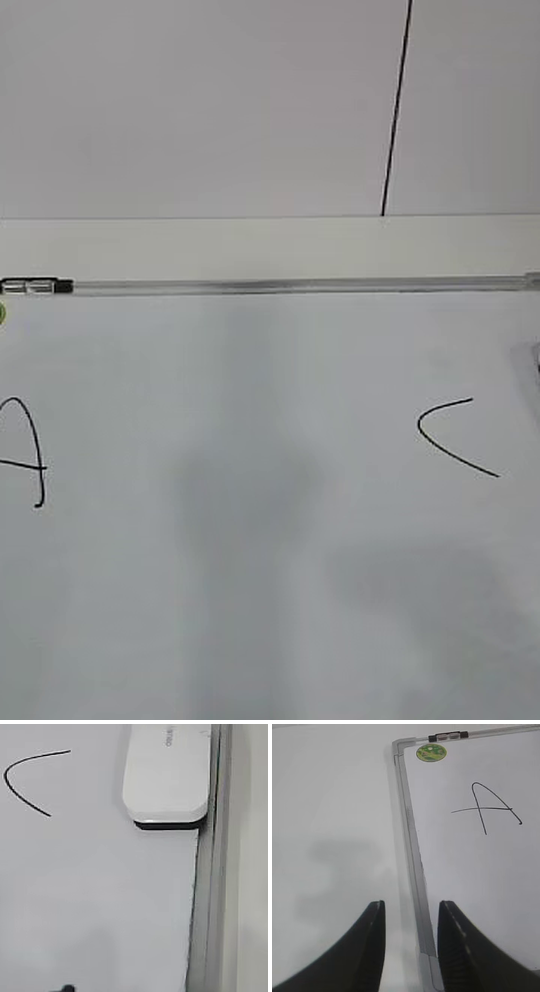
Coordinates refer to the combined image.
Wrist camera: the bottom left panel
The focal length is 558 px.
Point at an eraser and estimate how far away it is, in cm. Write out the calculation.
Position in the image: (167, 759)
Opposite edges: (127, 757), (210, 760)
Size in pixels = sqrt((210 - 127)**2 + (760 - 757)**2) = 83 px
Actual size ~ 6.1 cm
Distance = focal length * actual size / size in pixels = 558 * 6.1 / 83 = 41.0 cm
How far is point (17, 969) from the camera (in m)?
0.350
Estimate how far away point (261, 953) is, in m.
0.361
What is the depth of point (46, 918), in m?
0.371
